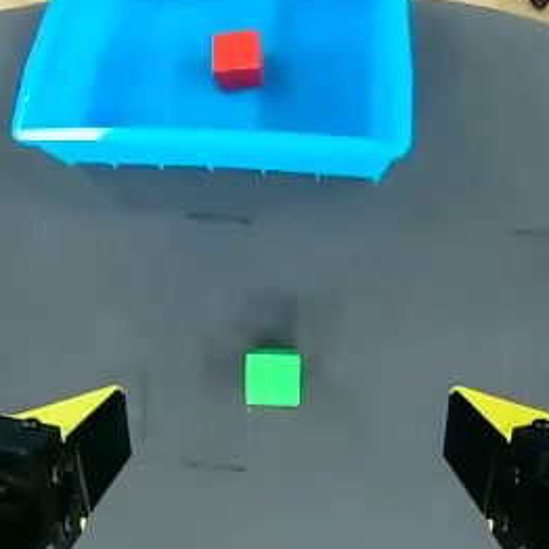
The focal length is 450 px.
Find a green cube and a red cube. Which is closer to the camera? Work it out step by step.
Green cube: at (273, 384), depth ≈ 23.3 cm
Red cube: at (235, 55), depth ≈ 25.7 cm
Comparison: 23.3 < 25.7
Answer: green cube
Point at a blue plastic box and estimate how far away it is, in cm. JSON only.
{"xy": [118, 86], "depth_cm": 28.7}
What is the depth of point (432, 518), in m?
0.25
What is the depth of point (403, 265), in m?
0.27
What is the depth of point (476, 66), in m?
0.29
